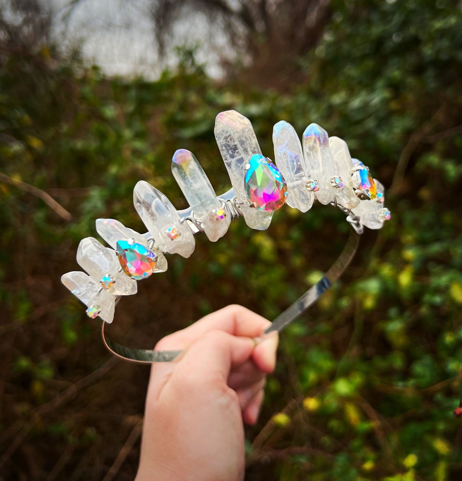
* **point column 152, row 219 observed depth (inches):** 7
* **the teardrop rhinestone gem located at column 264, row 184 camera range (inches):** 6
* **sensor-to-iridescent quartz crystal located at column 238, row 159 distance (inches):** 7
* **camera-to-silver metal headband distance (inches):** 7
* **point column 305, row 174 observed depth (inches):** 7
* **lens-to-point column 187, row 400 distance (inches):** 7
* **depth to point column 199, row 220 (inches):** 7
* **point column 187, row 400 ↔ the teardrop rhinestone gem located at column 264, row 184 distance (inches):** 4
